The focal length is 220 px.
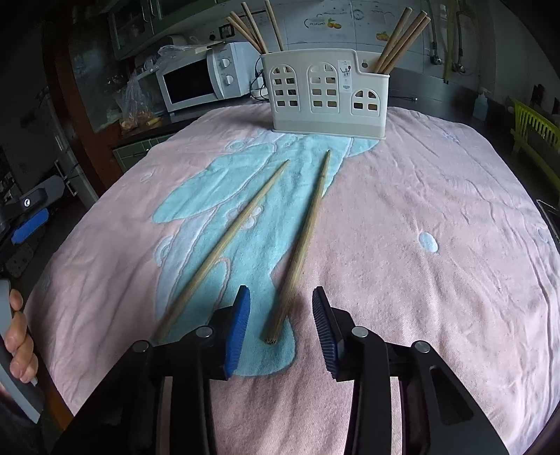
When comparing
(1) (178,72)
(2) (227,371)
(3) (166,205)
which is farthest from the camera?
(1) (178,72)

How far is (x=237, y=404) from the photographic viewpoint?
97 mm

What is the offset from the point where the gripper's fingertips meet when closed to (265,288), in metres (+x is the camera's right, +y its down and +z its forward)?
(-0.010, -0.001, 0.021)

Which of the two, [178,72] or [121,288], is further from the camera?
[178,72]

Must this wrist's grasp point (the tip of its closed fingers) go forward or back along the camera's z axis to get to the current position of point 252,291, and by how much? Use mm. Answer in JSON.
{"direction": "forward", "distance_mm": 20}

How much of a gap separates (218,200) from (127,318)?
0.155 metres

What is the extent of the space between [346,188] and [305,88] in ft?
0.604

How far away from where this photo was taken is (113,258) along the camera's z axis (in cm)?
19.0

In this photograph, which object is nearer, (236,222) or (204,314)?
(204,314)

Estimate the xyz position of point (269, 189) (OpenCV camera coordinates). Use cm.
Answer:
(-1.0, -5.2, 22.5)

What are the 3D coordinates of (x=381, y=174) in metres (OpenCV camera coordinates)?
(0.118, -0.074, 0.222)

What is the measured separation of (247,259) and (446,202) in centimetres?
21.2

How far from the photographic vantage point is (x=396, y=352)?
0.067 meters

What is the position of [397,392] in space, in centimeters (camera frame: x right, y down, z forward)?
(6.8, 8.9, 8.6)

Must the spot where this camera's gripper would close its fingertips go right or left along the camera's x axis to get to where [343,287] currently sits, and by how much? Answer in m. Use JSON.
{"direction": "right", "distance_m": 0.043}

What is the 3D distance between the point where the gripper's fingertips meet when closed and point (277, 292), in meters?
0.017

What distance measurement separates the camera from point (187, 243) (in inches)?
7.54

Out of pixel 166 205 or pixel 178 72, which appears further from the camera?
pixel 178 72

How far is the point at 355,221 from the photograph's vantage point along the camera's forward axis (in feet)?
0.591

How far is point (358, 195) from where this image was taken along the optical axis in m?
0.202

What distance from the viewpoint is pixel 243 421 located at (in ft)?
0.291

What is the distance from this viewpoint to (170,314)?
141 mm

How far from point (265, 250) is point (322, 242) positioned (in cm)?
4.7

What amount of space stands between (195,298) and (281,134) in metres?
0.295

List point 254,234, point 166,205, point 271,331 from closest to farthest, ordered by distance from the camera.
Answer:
point 271,331
point 254,234
point 166,205

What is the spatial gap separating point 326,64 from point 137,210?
0.331 m

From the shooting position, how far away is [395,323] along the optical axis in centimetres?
11.6
